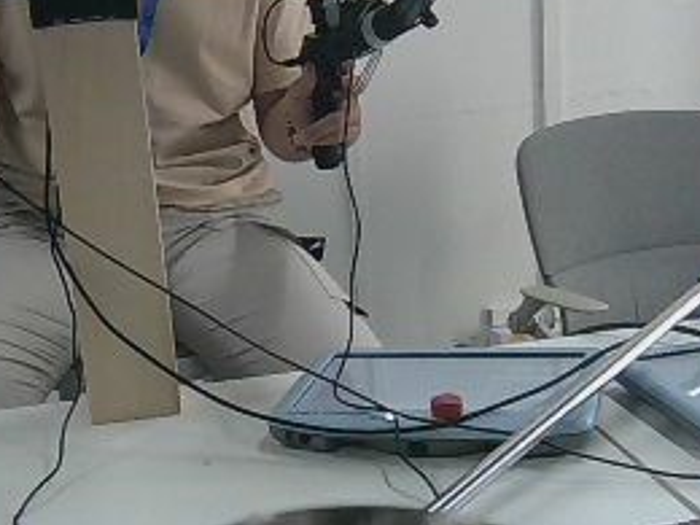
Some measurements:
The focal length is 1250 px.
Relative to the camera, pixel (636, 424) sits at a depth of 1.16 meters.
From where the picture was taken, pixel (82, 483) is about 1.11 meters away.
Relative to the camera, pixel (682, 82) sits at a depth of 2.78 meters.
Depth comparison of pixel (240, 249) and pixel (483, 152): the farther is pixel (483, 152).
The actual distance between pixel (695, 246) and pixel (682, 82) is close to 0.56 meters.
